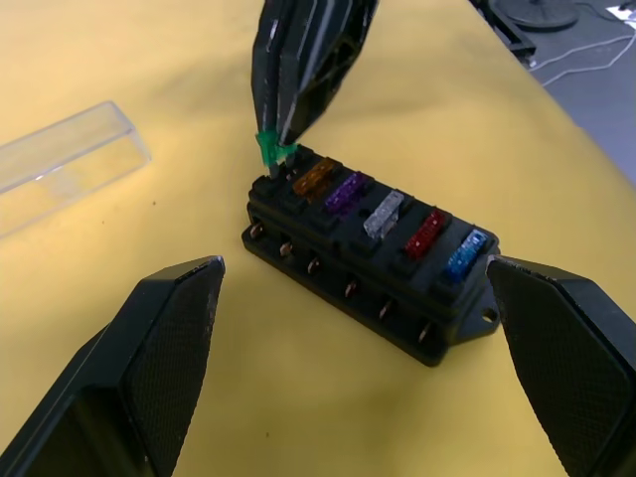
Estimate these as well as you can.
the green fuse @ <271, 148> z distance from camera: 15 centimetres
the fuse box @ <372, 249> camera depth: 14 centimetres
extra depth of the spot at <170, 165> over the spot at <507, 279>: 11 centimetres
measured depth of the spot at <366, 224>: 14 centimetres
